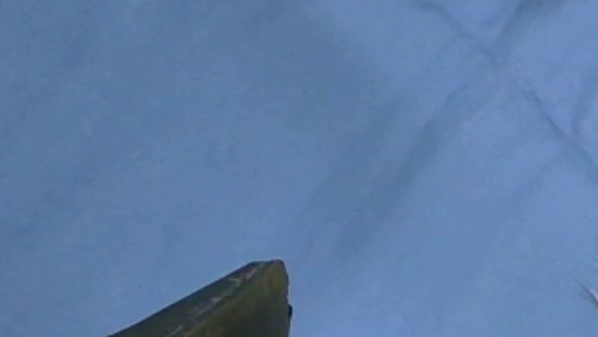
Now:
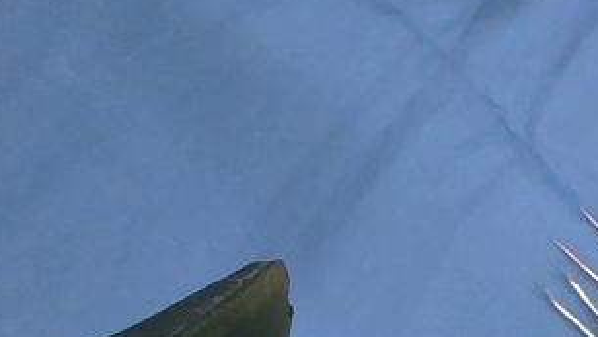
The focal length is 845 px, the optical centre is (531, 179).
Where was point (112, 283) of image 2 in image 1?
[152, 280]
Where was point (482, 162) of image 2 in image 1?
[525, 159]
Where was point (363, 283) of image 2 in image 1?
[402, 282]
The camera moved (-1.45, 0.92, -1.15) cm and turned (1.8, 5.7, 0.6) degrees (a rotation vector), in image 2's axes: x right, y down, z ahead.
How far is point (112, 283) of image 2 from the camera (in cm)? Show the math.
Same point in image 1: (152, 280)
Lens distortion: small
Corrected for the turn = (152, 280) rotated by (-1.8, -5.7, -0.6) degrees = (45, 318)
Parallax in x = 45 - 112 = -67 px
Pixels from centre = 45 - 531 = -486 px
Depth = (focal length * move right - pixels from centre * move ahead) / parallax = (845 * (-1.45) - (-486) * (-1.15)) / (-67) = (-1225.25 - 558.9) / (-67) = -1784.15 / (-67) = 26.6 cm
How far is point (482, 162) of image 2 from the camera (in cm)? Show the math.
Same point in image 1: (525, 159)
Lens distortion: small
Corrected for the turn = (525, 159) rotated by (-1.8, -5.7, -0.6) degrees = (441, 186)
Parallax in x = 441 - 482 = -41 px
Pixels from centre = 441 - 531 = -90 px
Depth = (focal length * move right - pixels from centre * move ahead) / parallax = (845 * (-1.45) - (-90) * (-1.15)) / (-41) = (-1225.25 - 103.5) / (-41) = -1328.75 / (-41) = 32.4 cm
